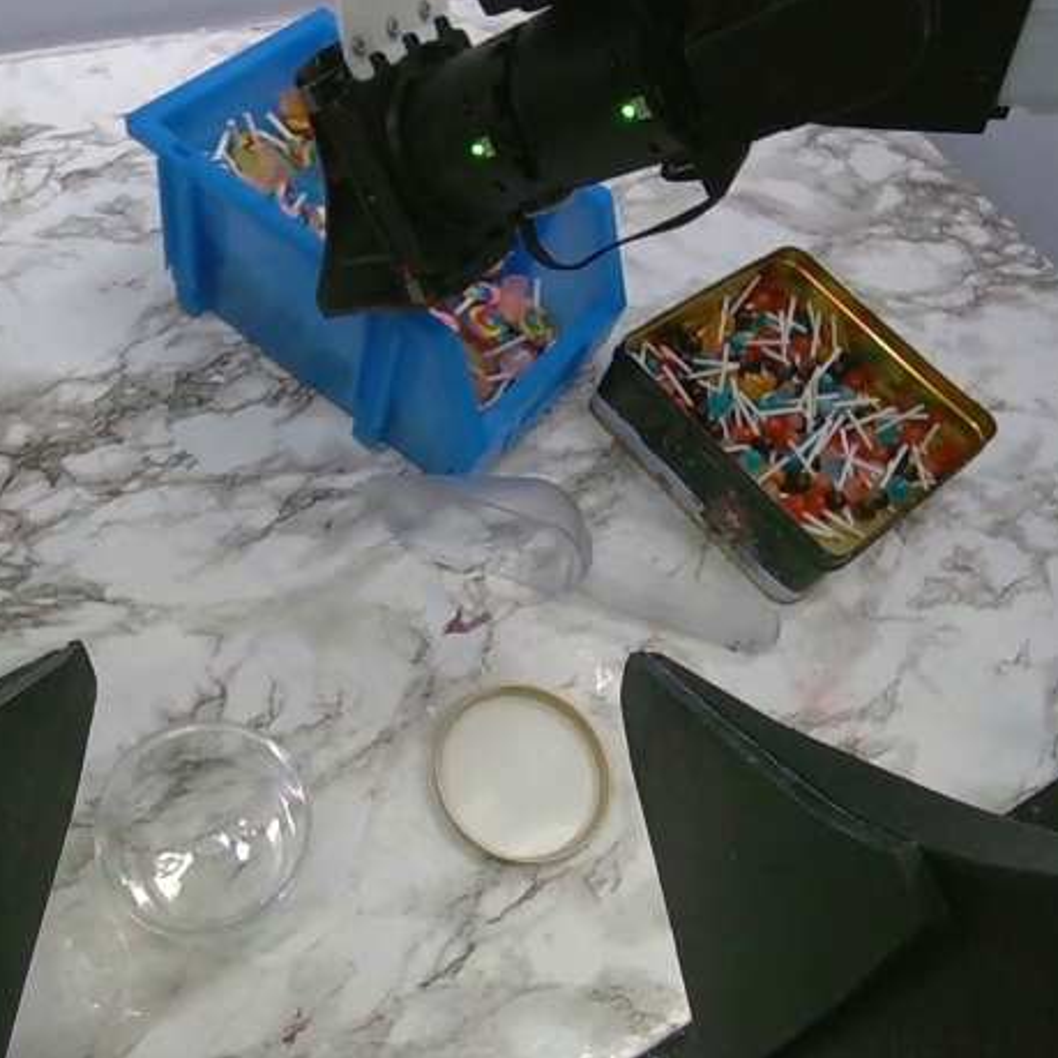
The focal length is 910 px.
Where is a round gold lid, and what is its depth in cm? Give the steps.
Position in the image: (519, 773)
Edge pixels: (432, 775), (611, 775)
Size in the image = 611 - 432 = 179 px
Actual size: about 8.8 cm
Distance from the camera = focal length * actual size / size in the image = 910 * 8.8 / 179 = 44.7 cm
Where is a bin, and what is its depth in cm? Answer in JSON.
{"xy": [270, 280], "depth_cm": 46.8}
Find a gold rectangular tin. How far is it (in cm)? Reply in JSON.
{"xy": [678, 466], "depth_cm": 51.1}
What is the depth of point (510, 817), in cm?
42.3
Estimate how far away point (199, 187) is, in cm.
44.4
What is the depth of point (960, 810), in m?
0.08
